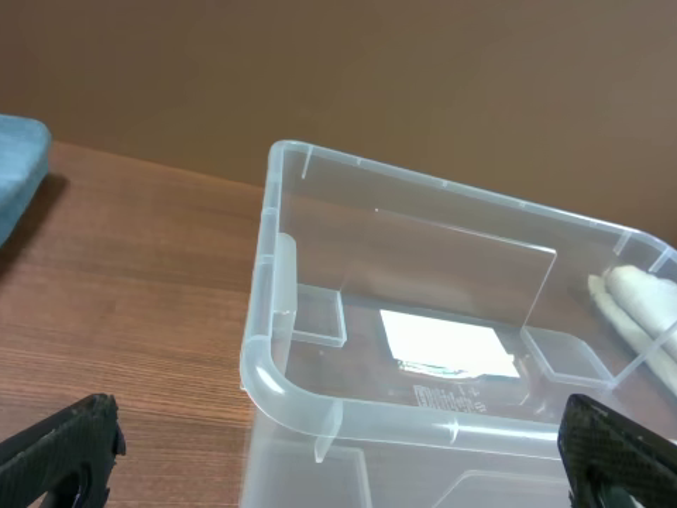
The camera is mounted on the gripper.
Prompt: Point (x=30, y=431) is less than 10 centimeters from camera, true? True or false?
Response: true

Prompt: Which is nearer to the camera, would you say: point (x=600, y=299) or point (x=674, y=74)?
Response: point (x=600, y=299)

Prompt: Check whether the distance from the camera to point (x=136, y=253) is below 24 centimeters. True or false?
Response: false

